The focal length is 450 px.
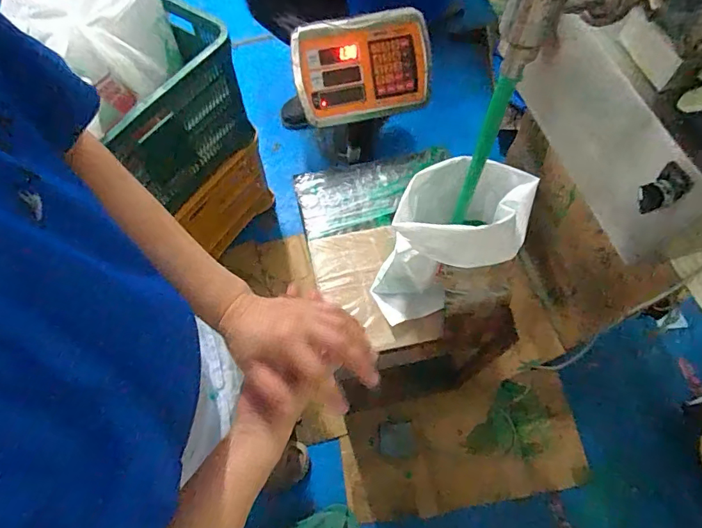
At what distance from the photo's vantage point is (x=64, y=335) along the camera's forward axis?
0.758 ft

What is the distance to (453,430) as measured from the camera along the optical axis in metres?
1.15

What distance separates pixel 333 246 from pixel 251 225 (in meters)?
0.69

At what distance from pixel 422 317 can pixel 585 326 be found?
15.94 inches

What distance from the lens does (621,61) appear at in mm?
482

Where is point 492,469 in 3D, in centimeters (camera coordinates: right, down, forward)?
(34.7, 50.4, 107.9)

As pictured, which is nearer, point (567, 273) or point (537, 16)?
point (537, 16)

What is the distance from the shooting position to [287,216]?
55.90 inches

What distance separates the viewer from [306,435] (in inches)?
44.16

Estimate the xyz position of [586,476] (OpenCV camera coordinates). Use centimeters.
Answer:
(54.9, 49.5, 102.5)

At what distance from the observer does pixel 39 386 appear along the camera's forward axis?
21.1 centimetres

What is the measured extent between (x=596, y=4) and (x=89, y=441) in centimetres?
47.3

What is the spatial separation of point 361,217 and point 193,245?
45.2 centimetres

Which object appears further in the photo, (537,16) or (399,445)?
(399,445)

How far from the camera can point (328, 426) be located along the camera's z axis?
1.14 metres

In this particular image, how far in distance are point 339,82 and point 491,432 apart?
91.2cm

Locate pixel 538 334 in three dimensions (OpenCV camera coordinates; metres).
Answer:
(0.453, 0.170, 1.073)

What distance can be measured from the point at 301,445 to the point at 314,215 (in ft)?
2.02

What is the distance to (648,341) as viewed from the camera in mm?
1224

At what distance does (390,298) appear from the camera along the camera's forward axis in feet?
2.45

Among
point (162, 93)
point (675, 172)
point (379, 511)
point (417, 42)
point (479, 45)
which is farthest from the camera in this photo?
point (479, 45)

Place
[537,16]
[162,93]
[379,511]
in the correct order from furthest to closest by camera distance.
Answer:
[379,511] → [162,93] → [537,16]

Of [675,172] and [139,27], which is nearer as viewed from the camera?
[675,172]
